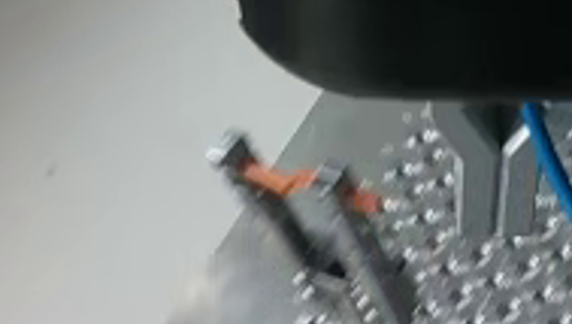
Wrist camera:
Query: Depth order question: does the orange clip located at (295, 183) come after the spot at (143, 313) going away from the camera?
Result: No.
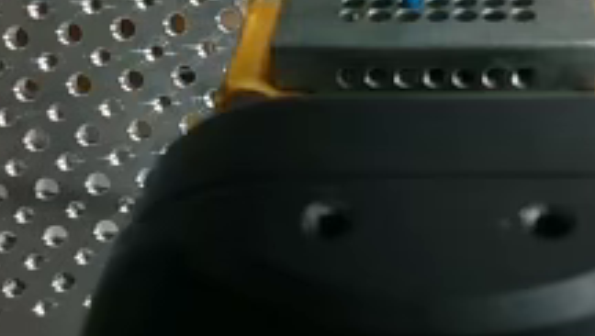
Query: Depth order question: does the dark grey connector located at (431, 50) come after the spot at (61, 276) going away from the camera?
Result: No.
